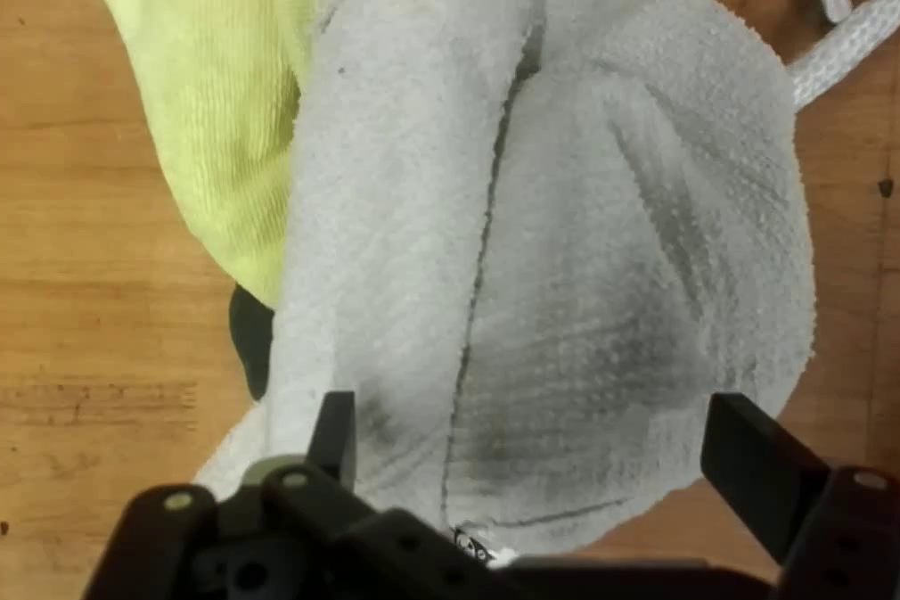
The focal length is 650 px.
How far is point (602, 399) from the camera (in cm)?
16.3
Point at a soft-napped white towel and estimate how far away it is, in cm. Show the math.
Location: (551, 279)
Endpoints: (289, 214), (812, 313)
Apparent span = √((812 - 289)² + (313 - 214)²) = 532 px
Actual span ≈ 13.9 cm
Distance from the camera = focal length · actual span / apparent span = 650 · 13.9 / 532 = 17.0 cm
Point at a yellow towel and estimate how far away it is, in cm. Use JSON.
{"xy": [217, 50], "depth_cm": 20.5}
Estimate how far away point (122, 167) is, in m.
0.28
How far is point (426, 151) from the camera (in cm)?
16.5
